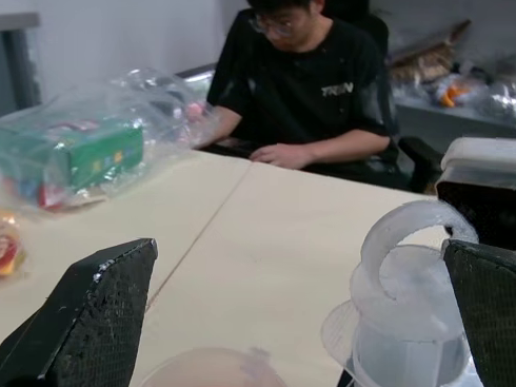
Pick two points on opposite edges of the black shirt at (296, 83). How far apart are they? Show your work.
Physical span ≈ 44.2 cm
Endpoints: (223, 90), (387, 75)
Span in the image = √((387 - 223)² + (90 - 75)²) = 165 px
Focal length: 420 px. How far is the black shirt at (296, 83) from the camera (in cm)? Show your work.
Distance from the camera = focal length × physical span / span in the image = 420 × 44.2 / 165 = 112.5 cm
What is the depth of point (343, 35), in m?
1.05
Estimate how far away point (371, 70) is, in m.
1.05
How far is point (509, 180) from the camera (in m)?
0.17
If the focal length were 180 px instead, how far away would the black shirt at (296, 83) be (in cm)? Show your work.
Distance from the camera = focal length × physical span / span in the image = 180 × 44.2 / 165 = 48.2 cm
